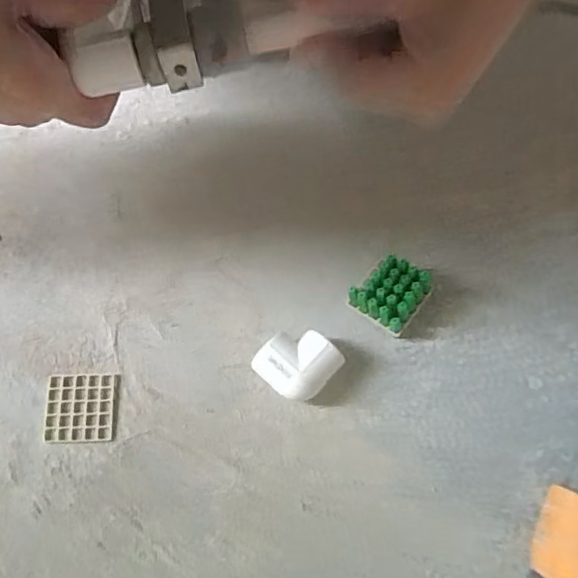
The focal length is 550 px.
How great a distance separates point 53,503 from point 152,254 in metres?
0.16

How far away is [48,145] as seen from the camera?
0.40 m

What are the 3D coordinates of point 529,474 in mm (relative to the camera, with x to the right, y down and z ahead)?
(146, 113, 337)

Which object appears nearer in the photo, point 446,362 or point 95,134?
point 446,362

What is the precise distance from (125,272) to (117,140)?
10.2cm

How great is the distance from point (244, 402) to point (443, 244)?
170mm

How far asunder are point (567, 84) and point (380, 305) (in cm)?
23.5

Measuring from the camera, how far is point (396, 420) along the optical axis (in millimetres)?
344

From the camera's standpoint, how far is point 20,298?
0.36 m

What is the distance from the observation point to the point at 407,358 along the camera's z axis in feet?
1.17

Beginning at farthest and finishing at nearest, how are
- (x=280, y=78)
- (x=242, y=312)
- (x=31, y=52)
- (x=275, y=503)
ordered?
(x=280, y=78) → (x=242, y=312) → (x=275, y=503) → (x=31, y=52)

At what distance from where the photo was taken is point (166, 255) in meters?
0.37

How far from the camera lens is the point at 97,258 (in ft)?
1.21

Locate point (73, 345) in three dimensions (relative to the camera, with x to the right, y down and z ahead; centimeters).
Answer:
(-13.8, 3.6, 35.3)

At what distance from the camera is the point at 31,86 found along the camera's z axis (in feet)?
0.86

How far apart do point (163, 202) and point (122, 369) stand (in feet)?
0.39

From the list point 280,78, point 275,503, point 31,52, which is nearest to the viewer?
point 31,52

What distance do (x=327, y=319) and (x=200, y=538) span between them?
15.3 centimetres

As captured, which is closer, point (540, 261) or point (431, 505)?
point (431, 505)

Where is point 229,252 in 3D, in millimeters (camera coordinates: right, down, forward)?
(-41, -25, 374)

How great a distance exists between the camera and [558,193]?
1.270 feet

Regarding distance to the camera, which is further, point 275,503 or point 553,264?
point 553,264

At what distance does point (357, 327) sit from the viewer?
36.0cm
